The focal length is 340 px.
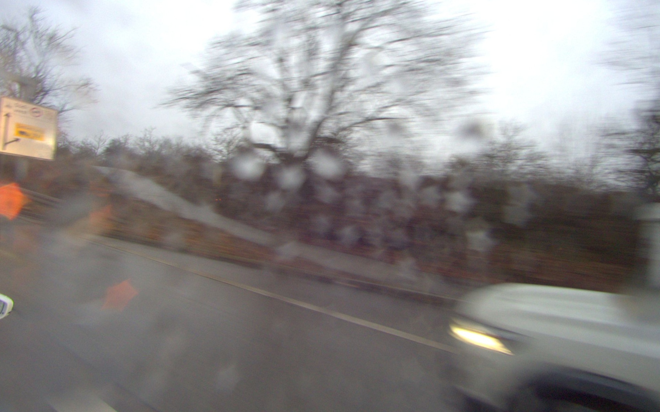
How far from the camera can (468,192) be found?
12.2m

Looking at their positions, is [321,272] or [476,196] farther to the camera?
[476,196]

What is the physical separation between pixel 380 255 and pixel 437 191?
4.04 meters

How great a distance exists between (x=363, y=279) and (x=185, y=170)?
16.4 metres

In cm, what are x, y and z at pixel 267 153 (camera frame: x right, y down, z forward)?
(-337, -315, 1784)

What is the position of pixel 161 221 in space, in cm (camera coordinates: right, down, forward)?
(-554, 19, 1104)

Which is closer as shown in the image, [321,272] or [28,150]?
[321,272]

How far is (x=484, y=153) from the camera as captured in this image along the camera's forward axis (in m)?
12.0

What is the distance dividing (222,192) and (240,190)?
36.7 inches

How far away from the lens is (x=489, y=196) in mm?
12101

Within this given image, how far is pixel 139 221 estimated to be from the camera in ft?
36.3

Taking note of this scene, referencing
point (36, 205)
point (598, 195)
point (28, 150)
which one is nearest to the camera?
point (598, 195)

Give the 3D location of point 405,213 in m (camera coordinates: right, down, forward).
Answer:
(2.67, -0.07, 12.21)

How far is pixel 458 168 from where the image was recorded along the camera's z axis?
533 inches

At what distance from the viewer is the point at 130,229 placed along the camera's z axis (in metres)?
10.7

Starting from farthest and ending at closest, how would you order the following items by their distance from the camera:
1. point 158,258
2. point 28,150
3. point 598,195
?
point 28,150, point 598,195, point 158,258

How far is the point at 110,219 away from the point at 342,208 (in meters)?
7.91

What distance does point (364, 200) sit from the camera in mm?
15179

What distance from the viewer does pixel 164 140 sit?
108 ft

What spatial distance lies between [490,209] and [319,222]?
6071 mm

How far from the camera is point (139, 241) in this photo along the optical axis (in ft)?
33.4

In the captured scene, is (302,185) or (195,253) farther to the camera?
(302,185)

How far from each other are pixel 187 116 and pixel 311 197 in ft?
19.9
